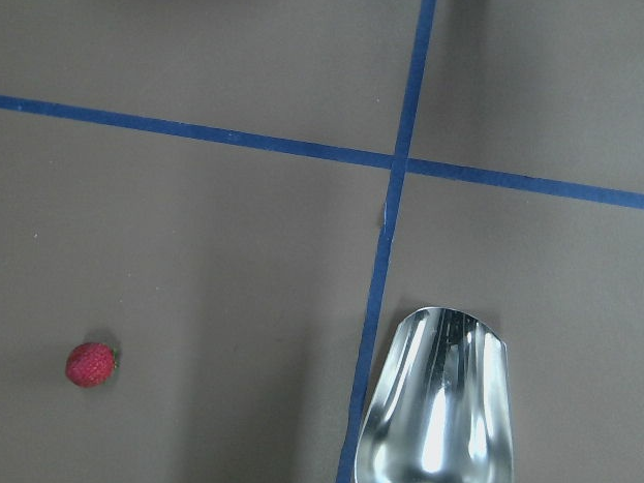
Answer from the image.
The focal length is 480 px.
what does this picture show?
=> a small red berry-like object and a shiny curved metal piece, like a scoop, on a grey surface with crossing blue lines.
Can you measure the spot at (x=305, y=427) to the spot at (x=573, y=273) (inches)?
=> 8.4 inches.
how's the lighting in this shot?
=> a bit dim, with soft shadows
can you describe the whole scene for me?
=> it's a view down onto a plain grey surface crossed by two dark blue lines. a small, bumpy red thing that looks like a berry sits at the lower left, and a shiny, curved metal object that looks like a scoop is at the lower right, running off the bottom edge. the rest of the surface is mostly empty, with some soft shadows.
